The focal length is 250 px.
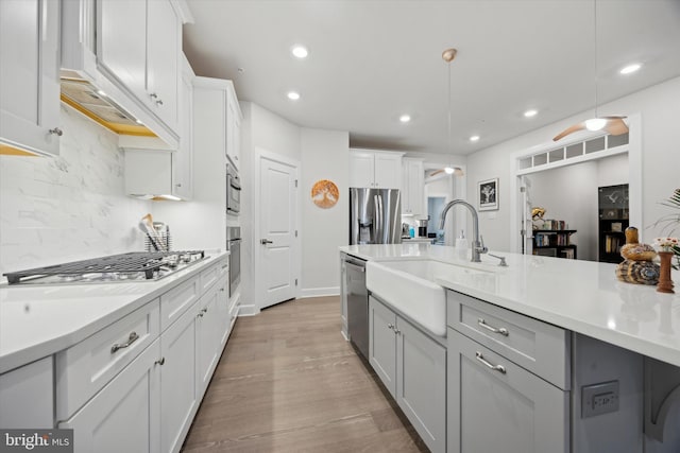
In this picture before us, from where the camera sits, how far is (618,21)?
2.00 metres

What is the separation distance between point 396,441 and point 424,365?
49 cm

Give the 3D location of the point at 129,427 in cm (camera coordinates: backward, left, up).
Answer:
(-78, 65, -62)

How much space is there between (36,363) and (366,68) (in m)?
3.02

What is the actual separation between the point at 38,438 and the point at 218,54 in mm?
2876

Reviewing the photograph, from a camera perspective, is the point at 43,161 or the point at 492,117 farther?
the point at 492,117

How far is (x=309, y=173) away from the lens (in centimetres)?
413

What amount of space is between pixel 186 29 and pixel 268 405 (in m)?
2.93

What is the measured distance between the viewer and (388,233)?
4395 millimetres

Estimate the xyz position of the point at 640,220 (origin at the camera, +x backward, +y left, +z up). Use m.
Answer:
(-3.00, -3.58, 0.08)

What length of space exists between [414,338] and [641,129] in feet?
13.3

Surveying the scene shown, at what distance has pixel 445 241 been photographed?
6.46 meters

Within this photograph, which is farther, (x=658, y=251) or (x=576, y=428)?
(x=658, y=251)

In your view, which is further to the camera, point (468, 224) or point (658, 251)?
point (468, 224)

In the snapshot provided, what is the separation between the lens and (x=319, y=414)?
1497 millimetres

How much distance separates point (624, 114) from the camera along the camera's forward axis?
3.18 m

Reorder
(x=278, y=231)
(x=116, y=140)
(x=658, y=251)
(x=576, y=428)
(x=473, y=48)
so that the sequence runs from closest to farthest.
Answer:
1. (x=576, y=428)
2. (x=658, y=251)
3. (x=116, y=140)
4. (x=473, y=48)
5. (x=278, y=231)

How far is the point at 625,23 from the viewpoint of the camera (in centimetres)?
202

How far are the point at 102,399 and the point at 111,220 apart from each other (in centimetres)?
144

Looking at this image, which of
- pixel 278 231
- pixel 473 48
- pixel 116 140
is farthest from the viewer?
pixel 278 231

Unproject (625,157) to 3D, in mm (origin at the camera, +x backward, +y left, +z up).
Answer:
(-4980, -5644, 1366)

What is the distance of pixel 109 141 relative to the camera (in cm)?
168

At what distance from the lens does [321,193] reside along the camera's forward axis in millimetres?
4160
